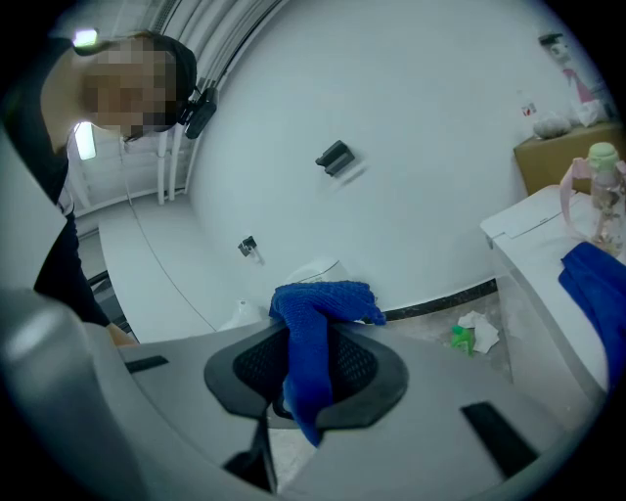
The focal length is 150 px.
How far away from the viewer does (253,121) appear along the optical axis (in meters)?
0.927

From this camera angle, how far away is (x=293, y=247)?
45.73 inches

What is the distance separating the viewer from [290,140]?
33.18 inches

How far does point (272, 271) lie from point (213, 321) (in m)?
1.321

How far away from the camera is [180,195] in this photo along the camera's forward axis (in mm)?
1976

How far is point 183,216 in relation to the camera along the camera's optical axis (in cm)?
192.7

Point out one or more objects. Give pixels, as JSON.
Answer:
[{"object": "blue cloth", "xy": [316, 327]}]

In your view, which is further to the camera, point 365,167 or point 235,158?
point 235,158

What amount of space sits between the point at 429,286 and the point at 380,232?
1.465ft

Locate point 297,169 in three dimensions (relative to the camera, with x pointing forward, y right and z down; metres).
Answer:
(0.900, -0.080, -0.501)

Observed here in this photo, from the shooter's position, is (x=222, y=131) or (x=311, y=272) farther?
(x=222, y=131)

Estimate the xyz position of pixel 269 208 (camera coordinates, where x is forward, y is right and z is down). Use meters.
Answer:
(1.158, -0.330, -0.305)

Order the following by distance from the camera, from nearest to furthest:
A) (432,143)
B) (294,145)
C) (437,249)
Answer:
1. (432,143)
2. (437,249)
3. (294,145)

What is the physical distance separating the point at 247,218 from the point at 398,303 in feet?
4.738

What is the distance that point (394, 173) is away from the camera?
626 mm

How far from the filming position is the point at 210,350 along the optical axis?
5.7 centimetres

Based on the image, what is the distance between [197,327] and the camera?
5.131 feet

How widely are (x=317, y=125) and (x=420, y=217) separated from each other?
76.3cm
